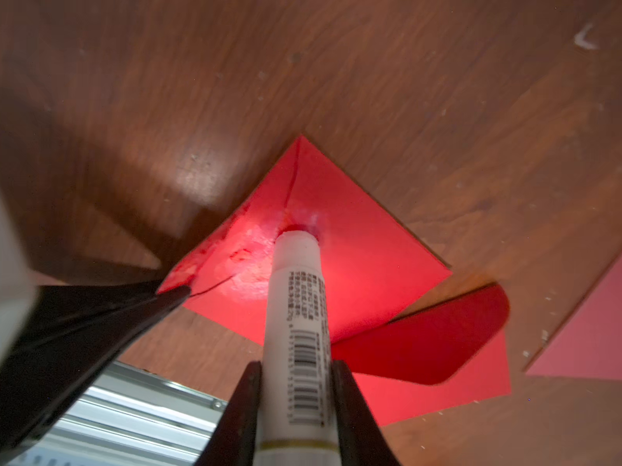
Say which is more distant from the camera: the glue stick at (297, 306) or the spot at pixel (456, 350).
The spot at pixel (456, 350).
Guess how far the spot at pixel (253, 70) is from the lens. A rough figure will do.
Around 10 cm.
Which has more distance from the camera: the spot at pixel (533, 318) or the spot at pixel (472, 436)?
The spot at pixel (472, 436).
Of the two, the spot at pixel (604, 370) and the spot at pixel (154, 251), which one is farther back?
The spot at pixel (604, 370).
30 cm — is the spot at pixel (486, 388) closer than that to the camera? (Y/N)
Y.
dist the glue stick at (297, 306) to the spot at pixel (472, 436)? A rough figure will do.
Around 27 cm.
